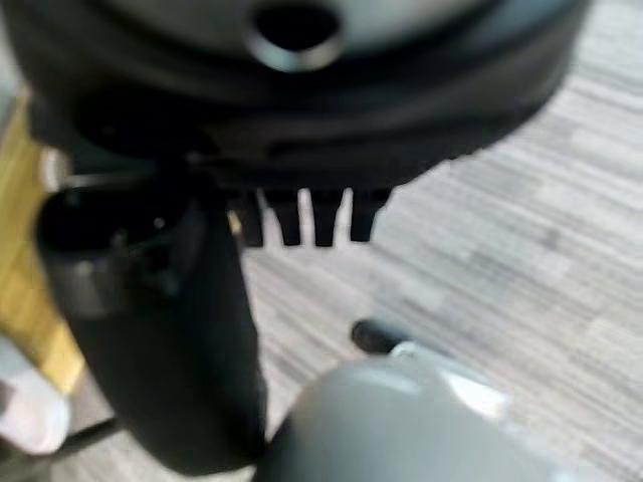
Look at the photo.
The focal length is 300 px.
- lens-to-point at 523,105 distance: 6 cm.
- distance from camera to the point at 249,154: 5 cm.
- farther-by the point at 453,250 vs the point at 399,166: 48 cm.
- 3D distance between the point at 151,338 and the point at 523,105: 8 cm.
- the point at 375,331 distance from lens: 55 cm.
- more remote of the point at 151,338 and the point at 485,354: The point at 485,354.
